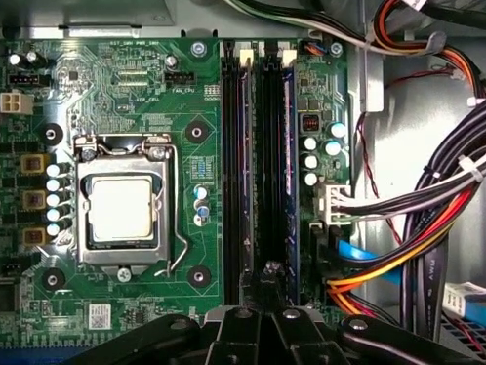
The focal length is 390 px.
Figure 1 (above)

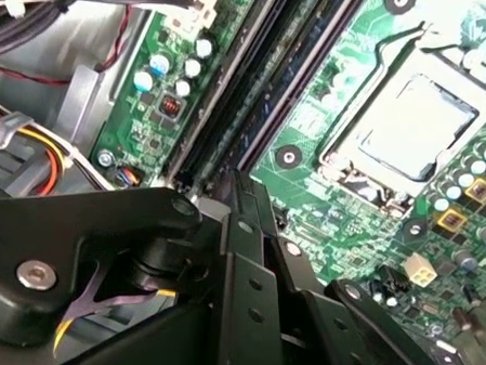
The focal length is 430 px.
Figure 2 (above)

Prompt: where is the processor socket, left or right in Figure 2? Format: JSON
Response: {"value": "right"}

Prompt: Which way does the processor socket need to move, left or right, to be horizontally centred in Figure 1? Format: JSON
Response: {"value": "right"}

